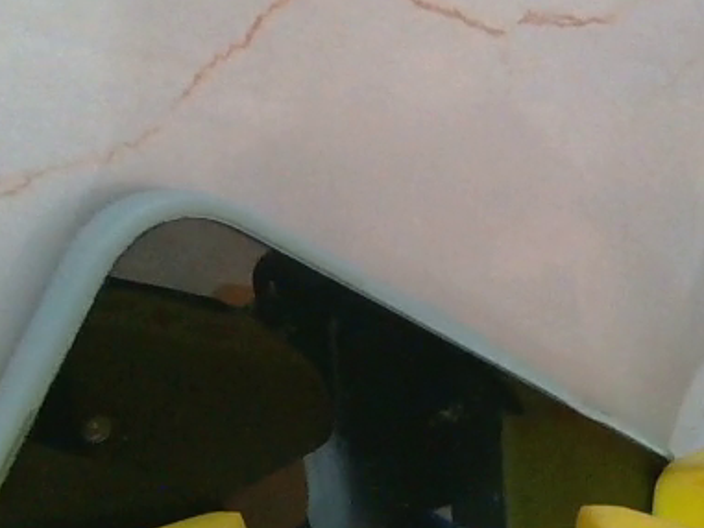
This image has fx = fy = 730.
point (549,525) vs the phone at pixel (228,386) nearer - The phone at pixel (228,386)
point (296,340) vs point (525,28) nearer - Point (296,340)
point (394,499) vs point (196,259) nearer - Point (196,259)
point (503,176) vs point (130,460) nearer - Point (130,460)
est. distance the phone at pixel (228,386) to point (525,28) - 82mm
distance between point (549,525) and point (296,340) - 73mm
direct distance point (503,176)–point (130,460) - 79mm
